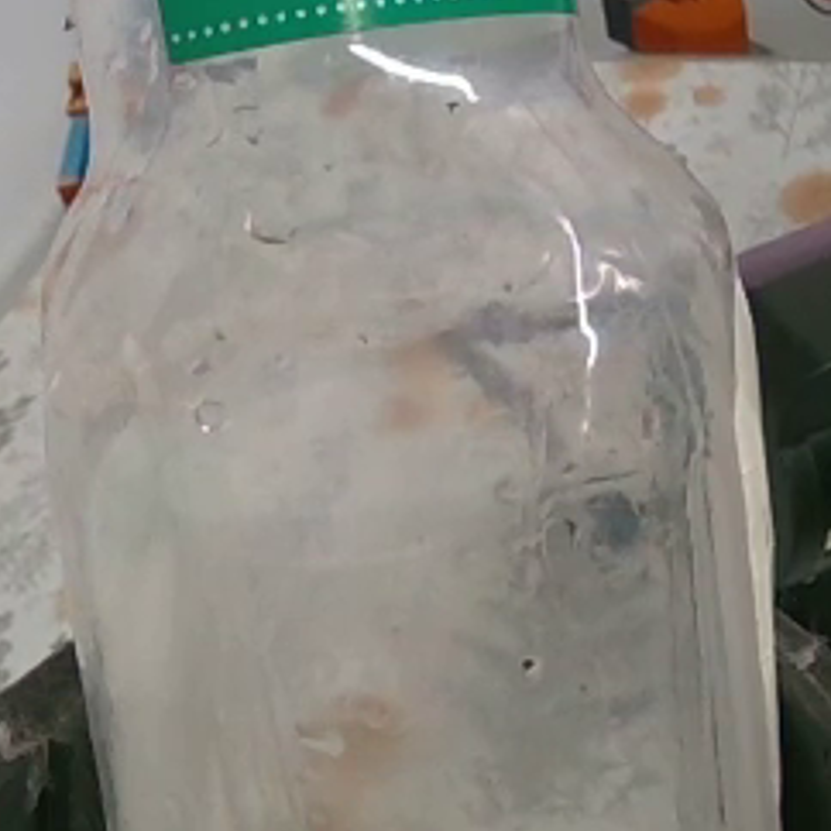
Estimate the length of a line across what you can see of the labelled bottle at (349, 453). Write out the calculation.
Actual size ≈ 5.3 cm
Edge pixels: (54, 471), (756, 430)
Size in the image = √((756 - 54)² + (471 - 430)²) = 703 px
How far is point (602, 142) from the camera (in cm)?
10.0
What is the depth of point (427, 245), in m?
0.09
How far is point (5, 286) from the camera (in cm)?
83.8
